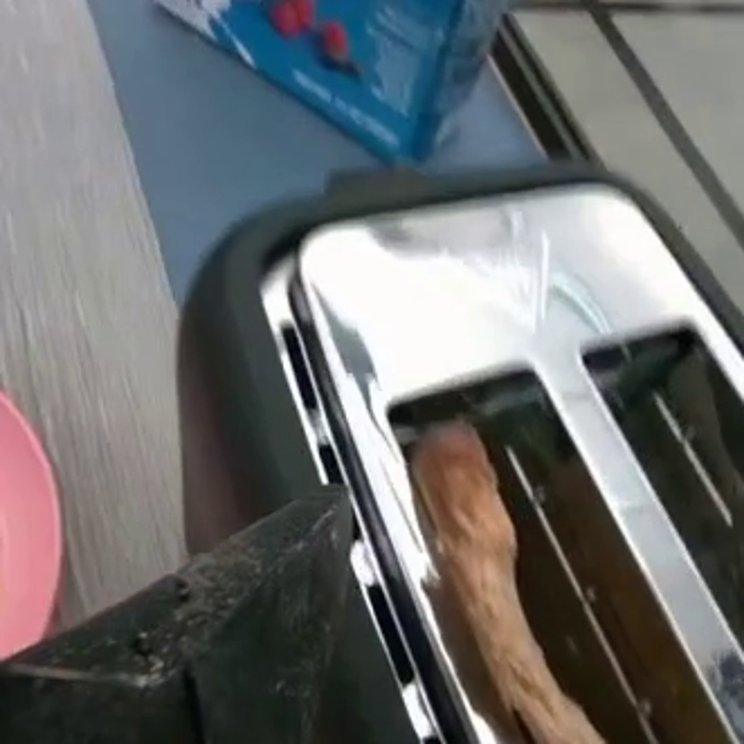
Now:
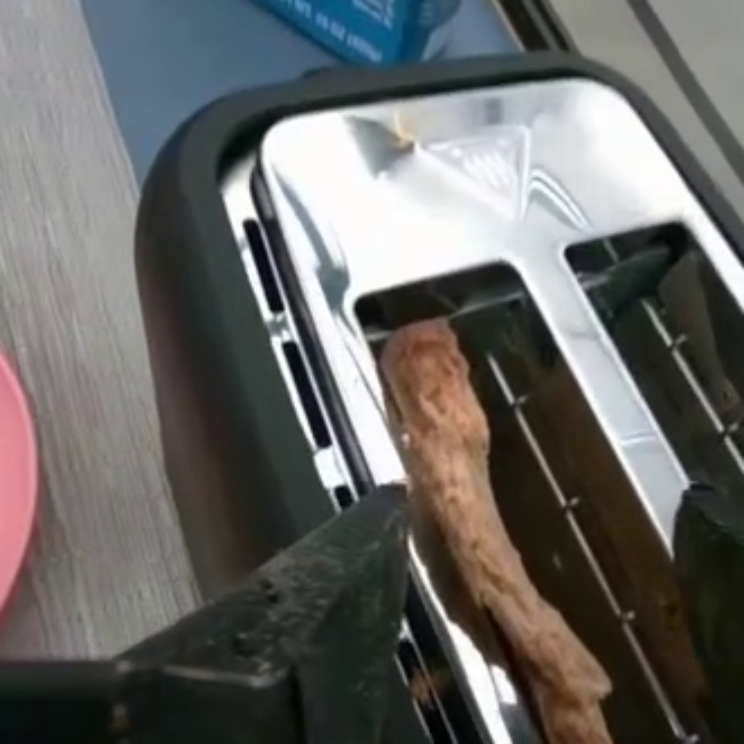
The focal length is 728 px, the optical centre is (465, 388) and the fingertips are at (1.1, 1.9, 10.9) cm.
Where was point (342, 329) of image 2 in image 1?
[375, 432]
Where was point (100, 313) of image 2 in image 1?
[125, 391]
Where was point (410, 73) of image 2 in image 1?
[436, 181]
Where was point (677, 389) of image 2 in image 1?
[685, 478]
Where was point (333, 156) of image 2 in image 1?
[366, 265]
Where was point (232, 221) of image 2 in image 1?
[271, 323]
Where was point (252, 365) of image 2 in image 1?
[288, 460]
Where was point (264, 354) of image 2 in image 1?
[299, 449]
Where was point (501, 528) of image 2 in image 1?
[528, 633]
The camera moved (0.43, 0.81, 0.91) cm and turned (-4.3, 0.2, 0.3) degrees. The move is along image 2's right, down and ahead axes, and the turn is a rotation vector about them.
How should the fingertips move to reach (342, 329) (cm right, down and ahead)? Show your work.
Match in image 1: (375, 432)
Lens distortion: small
With the camera's turn undone = (375, 432) rotated by (4.3, -0.2, -0.3) degrees = (373, 378)
Disparity in y = 378 - 329 = 49 px
Pixels from centre = 378 - 388 = -10 px
Depth = (focal length * move down - pixels from centre * move ahead) / disparity = (728 * 0.81 - (-10) * 0.91) / 49 = (589.68 - (-9.1)) / 49 = 598.78 / 49 = 12.2 cm
Right of the camera = (x - centre x) * depth / focal length = (342 - 465) * 12.2 / 728 = -2.1 cm
Down from the camera = (y - centre y) * depth / focal length = (329 - 388) * 12.2 / 728 = -1.0 cm
Offset = (right, down, depth) - fingertips = (-2.1, -1.0, 12.2) - (1.1, 1.9, 10.9) = (-3.2, -2.9, 1.3) cm
Would closing now pinch that exact spot? no
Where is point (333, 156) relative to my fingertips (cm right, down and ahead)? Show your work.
Match in image 1: (366, 265)
Lens distortion: small
With the camera's turn undone = (366, 265) rotated by (4.3, -0.2, -0.3) degrees = (361, 208)
Disparity in y = 208 - 156 = 52 px
Pixels from centre = 208 - 388 = -180 px
Depth = (focal length * move down - pixels from centre * move ahead) / disparity = (728 * 0.81 - (-180) * 0.91) / 52 = (589.68 - (-163.8)) / 52 = 753.48 / 52 = 14.5 cm
Right of the camera = (x - centre x) * depth / focal length = (333 - 465) * 14.5 / 728 = -2.6 cm
Down from the camera = (y - centre y) * depth / focal length = (156 - 388) * 14.5 / 728 = -4.6 cm
Offset = (right, down, depth) - fingertips = (-2.6, -4.6, 14.5) - (1.1, 1.9, 10.9) = (-3.7, -6.5, 3.6) cm
Would closing now pinch that exact spot? no
